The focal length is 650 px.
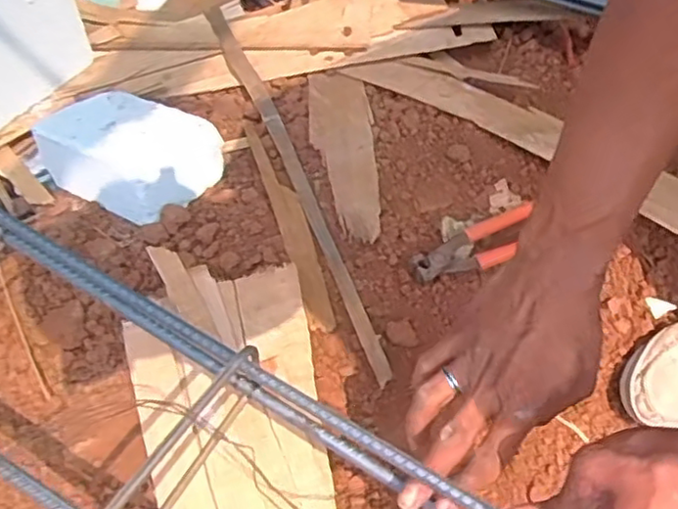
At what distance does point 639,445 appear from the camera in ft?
1.081

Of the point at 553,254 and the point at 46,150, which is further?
the point at 46,150

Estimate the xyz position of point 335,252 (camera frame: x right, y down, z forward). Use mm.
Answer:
(-4, -2, 641)

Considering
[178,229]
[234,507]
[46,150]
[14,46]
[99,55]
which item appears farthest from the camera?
[99,55]

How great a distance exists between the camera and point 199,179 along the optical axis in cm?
67.7

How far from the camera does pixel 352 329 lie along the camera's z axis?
0.582m

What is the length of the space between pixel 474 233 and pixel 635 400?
0.753 feet

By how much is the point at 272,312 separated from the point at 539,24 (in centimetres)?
57.0

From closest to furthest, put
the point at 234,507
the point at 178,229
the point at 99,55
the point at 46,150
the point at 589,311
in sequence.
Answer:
the point at 589,311 → the point at 234,507 → the point at 178,229 → the point at 46,150 → the point at 99,55

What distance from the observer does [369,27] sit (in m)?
0.842

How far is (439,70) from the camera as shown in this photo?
2.621ft

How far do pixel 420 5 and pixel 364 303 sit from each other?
1.512ft

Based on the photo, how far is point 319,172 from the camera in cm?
72.0

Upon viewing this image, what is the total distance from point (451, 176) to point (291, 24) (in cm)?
33.8

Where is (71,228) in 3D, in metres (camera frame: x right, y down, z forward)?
(-0.271, -0.026, 0.664)

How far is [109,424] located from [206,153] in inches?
11.21

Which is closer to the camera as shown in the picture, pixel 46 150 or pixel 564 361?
pixel 564 361

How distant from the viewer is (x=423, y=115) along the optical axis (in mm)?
750

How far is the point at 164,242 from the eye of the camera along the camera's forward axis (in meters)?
0.640

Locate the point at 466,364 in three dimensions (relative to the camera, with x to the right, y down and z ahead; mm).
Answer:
(86, 74, 437)

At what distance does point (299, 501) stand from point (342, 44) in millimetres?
562

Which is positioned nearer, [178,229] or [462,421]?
[462,421]

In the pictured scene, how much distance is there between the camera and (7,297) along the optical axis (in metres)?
0.617
